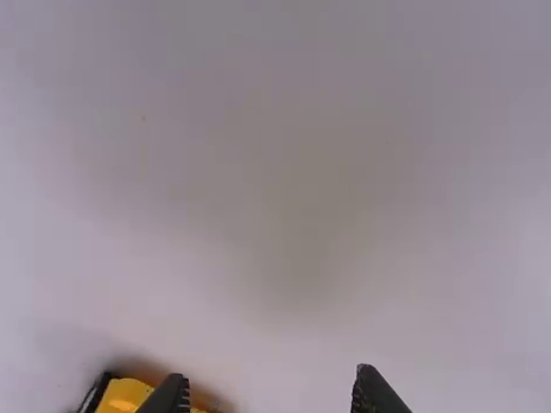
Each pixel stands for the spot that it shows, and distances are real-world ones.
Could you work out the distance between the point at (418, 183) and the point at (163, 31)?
7.2 cm

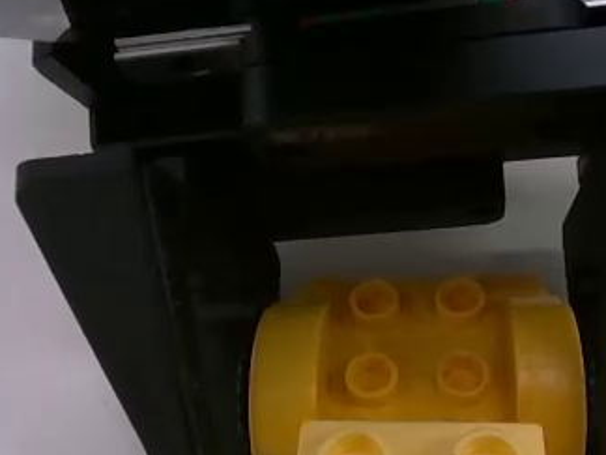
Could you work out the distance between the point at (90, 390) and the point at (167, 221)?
7.2 cm

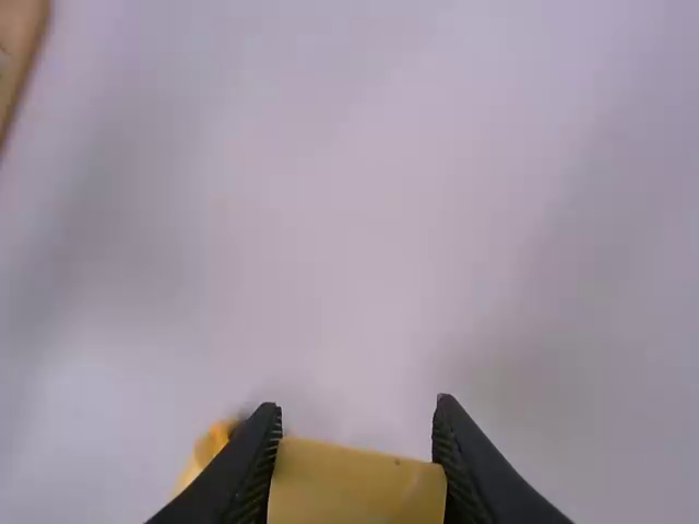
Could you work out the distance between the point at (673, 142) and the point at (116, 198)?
30.0 cm

